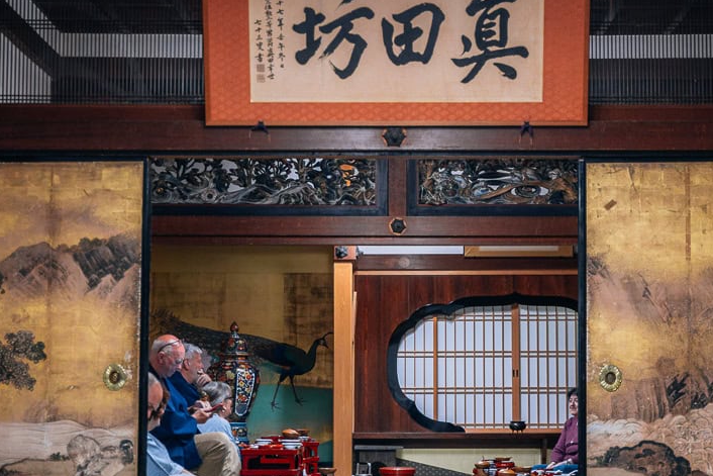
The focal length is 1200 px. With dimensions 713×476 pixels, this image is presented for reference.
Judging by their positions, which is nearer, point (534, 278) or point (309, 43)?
point (309, 43)

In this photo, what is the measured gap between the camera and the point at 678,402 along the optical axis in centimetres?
644

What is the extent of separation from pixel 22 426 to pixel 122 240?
1130 millimetres

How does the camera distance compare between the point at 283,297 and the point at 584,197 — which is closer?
the point at 584,197

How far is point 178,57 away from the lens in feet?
22.6

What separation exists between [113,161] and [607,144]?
2.70m

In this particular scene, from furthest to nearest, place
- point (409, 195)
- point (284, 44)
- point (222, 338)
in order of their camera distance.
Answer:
1. point (222, 338)
2. point (409, 195)
3. point (284, 44)

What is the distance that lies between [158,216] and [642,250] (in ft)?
15.6

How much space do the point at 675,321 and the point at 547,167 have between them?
9.69ft

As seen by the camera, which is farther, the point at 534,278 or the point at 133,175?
the point at 534,278

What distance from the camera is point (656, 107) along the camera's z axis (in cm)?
657

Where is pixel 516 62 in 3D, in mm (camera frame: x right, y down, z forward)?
(861, -944, 6464)

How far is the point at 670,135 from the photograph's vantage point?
654 centimetres

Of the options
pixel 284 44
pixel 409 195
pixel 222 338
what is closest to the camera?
pixel 284 44

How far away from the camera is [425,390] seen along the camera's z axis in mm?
12288

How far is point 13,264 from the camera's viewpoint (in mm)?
6589

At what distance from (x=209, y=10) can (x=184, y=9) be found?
0.98 metres

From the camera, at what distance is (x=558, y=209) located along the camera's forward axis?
941 cm

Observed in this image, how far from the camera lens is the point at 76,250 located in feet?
21.6

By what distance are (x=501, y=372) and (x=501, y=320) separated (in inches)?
21.1

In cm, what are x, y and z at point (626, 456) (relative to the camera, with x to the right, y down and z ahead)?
(147, 118, 643)

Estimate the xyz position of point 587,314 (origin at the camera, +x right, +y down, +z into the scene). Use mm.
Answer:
(1257, 418, 6488)

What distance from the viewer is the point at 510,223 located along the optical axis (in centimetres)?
935
